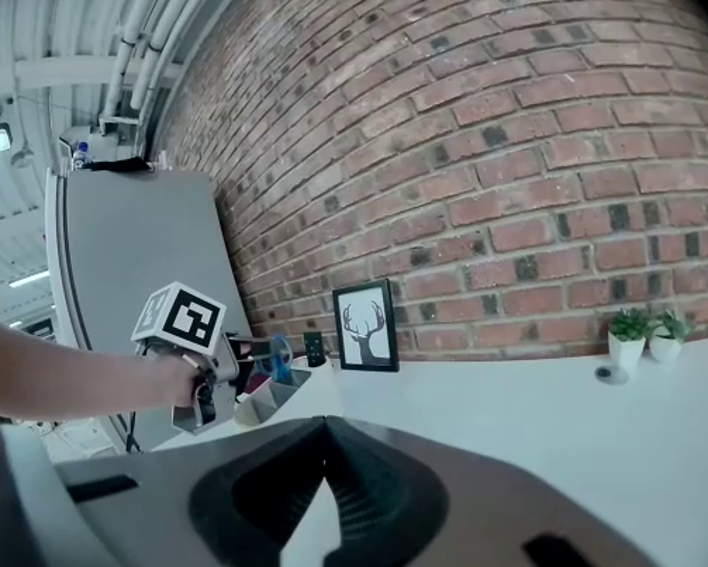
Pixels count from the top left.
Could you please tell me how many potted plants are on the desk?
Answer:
There are two potted plants on the desk.
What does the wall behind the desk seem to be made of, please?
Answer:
Reddish bricks
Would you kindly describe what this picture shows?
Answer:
A person's arm reaches in from the left, holding a device with a black-and-white patterned cube on it, over a white desk with a framed deer picture, an organizer and small green plants against a brick wall.
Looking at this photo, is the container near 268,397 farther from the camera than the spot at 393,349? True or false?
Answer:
False
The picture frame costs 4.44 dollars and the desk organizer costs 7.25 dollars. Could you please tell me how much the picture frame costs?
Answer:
The picture frame costs 4.44 dollars.
